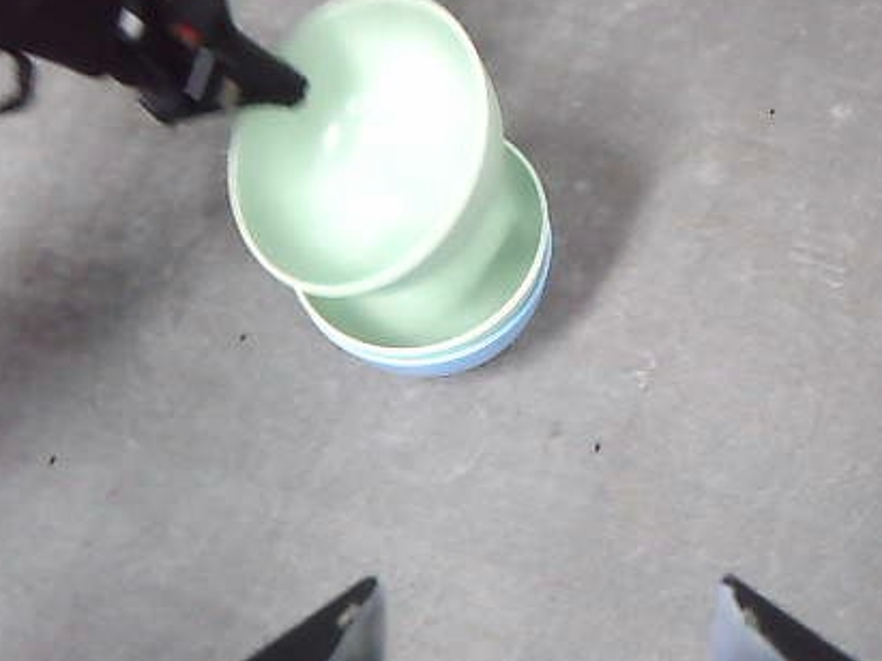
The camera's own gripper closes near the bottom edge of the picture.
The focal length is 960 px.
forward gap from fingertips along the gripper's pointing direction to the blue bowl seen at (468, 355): 35.8 centimetres
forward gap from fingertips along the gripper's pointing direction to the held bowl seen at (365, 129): 35.3 centimetres
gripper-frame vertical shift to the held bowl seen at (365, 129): Up: 3.4 centimetres
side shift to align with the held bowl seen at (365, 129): Left: 8.4 centimetres
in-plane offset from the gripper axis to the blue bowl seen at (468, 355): Left: 4.2 centimetres, down: 7.5 centimetres
